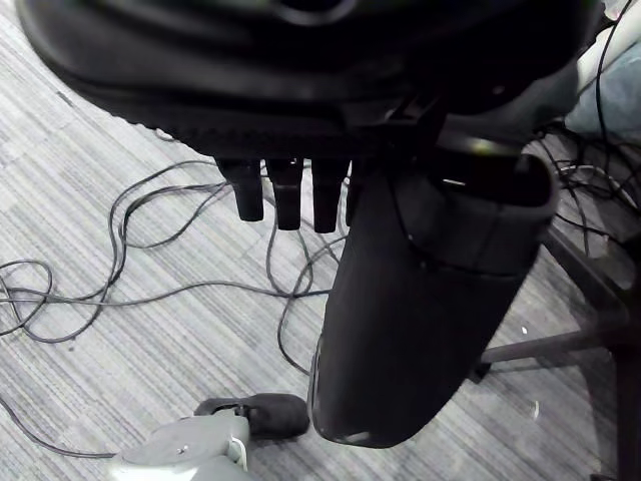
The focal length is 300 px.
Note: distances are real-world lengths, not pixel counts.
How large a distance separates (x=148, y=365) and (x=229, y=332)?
151 millimetres

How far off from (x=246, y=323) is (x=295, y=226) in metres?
0.497

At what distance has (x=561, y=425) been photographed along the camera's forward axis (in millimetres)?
650

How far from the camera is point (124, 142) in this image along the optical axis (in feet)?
2.272

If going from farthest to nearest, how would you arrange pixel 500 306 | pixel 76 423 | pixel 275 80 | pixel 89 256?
pixel 89 256, pixel 76 423, pixel 500 306, pixel 275 80

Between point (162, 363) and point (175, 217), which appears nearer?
point (162, 363)

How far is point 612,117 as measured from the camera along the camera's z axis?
2.345 ft

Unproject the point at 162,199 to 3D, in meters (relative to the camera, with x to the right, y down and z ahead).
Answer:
(-0.380, -0.112, 0.665)

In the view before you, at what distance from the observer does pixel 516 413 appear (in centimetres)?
64.1

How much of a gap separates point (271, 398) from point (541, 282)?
0.678 m

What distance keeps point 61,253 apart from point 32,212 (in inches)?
4.39

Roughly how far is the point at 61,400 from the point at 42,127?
0.584 metres

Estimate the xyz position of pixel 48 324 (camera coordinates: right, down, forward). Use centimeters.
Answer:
(-53.4, 13.4, 55.9)

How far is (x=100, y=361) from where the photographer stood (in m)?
0.553

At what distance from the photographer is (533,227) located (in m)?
0.069

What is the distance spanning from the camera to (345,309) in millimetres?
99

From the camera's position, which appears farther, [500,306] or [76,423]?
[76,423]

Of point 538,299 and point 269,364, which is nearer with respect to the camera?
point 269,364

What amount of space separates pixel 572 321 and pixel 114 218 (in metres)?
1.057

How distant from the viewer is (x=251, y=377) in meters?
0.579

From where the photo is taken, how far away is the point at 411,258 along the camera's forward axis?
0.074 m

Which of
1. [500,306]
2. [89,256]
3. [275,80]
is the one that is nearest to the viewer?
[275,80]

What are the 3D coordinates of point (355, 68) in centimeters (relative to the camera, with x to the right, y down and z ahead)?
(0.3, -2.8, 4.7)
